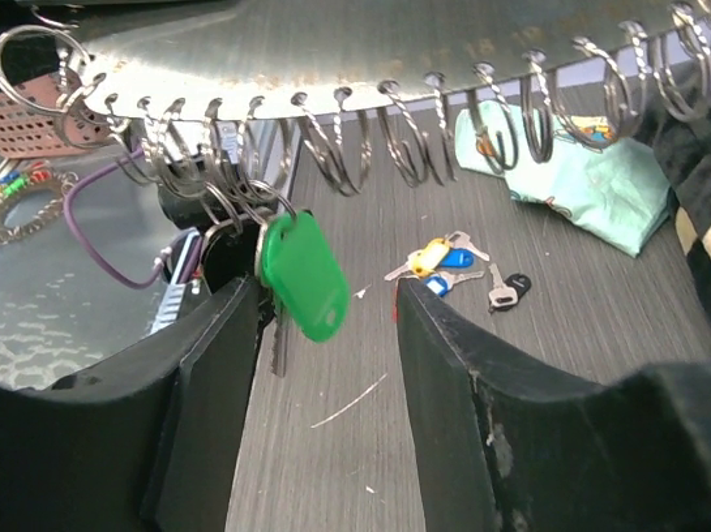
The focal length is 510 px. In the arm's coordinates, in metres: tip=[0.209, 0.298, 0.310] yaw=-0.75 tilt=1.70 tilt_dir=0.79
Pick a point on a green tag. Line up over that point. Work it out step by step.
Green tag: at (308, 270)
Going straight down, the gripper lands at: (325, 286)
Gap right in the image ≈ -0.002 m
Gap up in the image ≈ -0.003 m
Image right, in the arm's axes = (cos(yaw), sin(yaw)) = (cos(-0.75), sin(-0.75)) = (0.732, -0.682)
Image up, in the arm's axes = (-sin(yaw), cos(yaw)) = (0.682, 0.732)
Move = gap right * image right + gap up * image up = -0.002 * (0.732, -0.682) + (-0.003) * (0.682, 0.732) = (-0.004, -0.001) m
Target = tip + move = (0.209, 0.298) + (-0.004, -0.001) = (0.205, 0.297) m
Distance to move = sqrt((-0.004)^2 + (-0.001)^2) = 0.004 m
Lined up to begin with (within 0.02 m)? 0.004 < 0.02, so yes
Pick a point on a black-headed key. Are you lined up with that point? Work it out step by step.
Black-headed key: at (513, 282)
Going straight down, the gripper lands at: (325, 286)
Gap right in the image ≈ 0.123 m
Gap up in the image ≈ 0.226 m
Image right, in the arm's axes = (cos(yaw), sin(yaw)) = (cos(-0.75), sin(-0.75)) = (0.732, -0.682)
Image up, in the arm's axes = (-sin(yaw), cos(yaw)) = (0.682, 0.732)
Move = gap right * image right + gap up * image up = 0.123 * (0.732, -0.682) + 0.226 * (0.682, 0.732) = (0.244, 0.082) m
Target = tip + move = (0.209, 0.298) + (0.244, 0.082) = (0.453, 0.380) m
Distance to move = sqrt(0.244^2 + 0.082^2) = 0.257 m
Lined up (within 0.02 m)? 0.257 >= 0.02, so no
